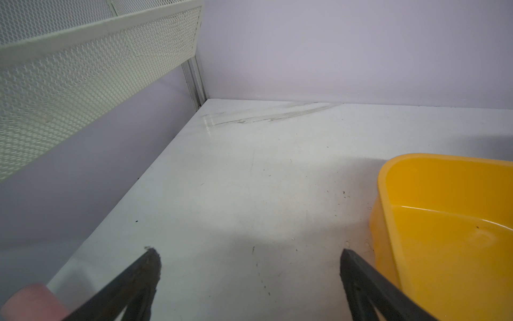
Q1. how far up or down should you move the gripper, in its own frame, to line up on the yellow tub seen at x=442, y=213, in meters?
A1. down 0.043 meters

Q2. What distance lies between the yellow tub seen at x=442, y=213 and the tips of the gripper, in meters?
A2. 0.219 meters

